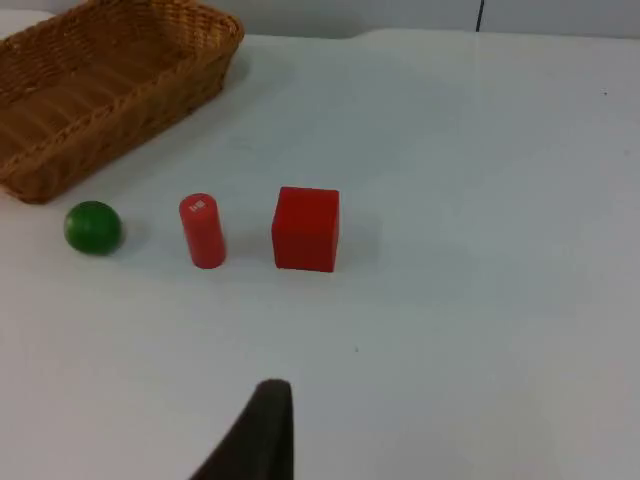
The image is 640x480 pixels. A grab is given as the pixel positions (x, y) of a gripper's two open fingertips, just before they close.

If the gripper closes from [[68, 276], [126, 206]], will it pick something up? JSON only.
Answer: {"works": true}

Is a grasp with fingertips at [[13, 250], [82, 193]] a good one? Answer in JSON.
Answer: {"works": false, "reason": "misses"}

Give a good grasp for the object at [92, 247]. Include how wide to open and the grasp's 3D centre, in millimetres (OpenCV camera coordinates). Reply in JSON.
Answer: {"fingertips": [[58, 254], [136, 225]], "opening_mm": 66, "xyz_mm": [-183, -15, 508]}

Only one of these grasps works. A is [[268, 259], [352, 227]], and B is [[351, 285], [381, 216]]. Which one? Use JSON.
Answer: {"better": "A", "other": "misses"}

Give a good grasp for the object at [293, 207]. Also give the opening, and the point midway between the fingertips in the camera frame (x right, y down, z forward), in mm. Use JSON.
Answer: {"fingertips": [[265, 232], [351, 238]], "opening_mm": 70, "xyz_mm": [-9, -18, 491]}

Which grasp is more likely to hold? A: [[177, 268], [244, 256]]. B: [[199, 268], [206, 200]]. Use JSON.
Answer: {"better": "B", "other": "misses"}

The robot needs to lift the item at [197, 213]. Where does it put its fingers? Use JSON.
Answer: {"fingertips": [[171, 240], [235, 225]]}

